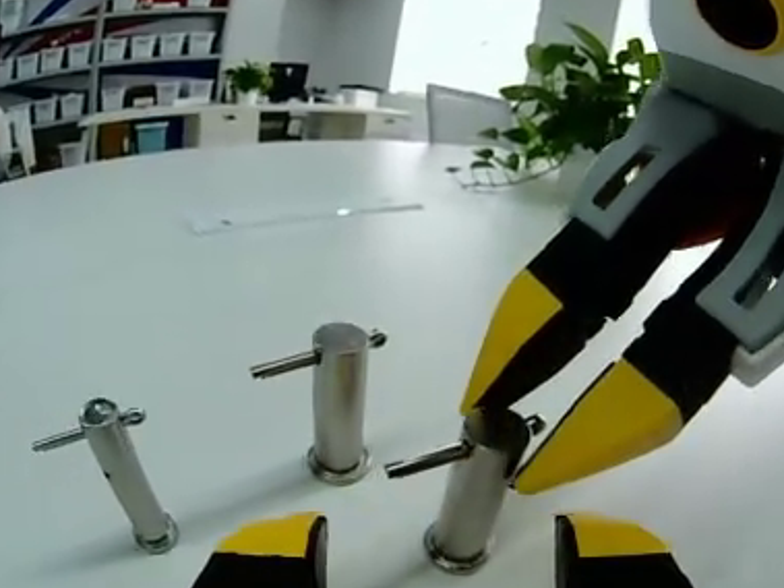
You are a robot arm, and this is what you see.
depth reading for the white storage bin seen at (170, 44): 335.6 cm.
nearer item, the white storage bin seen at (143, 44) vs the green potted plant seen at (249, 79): The green potted plant.
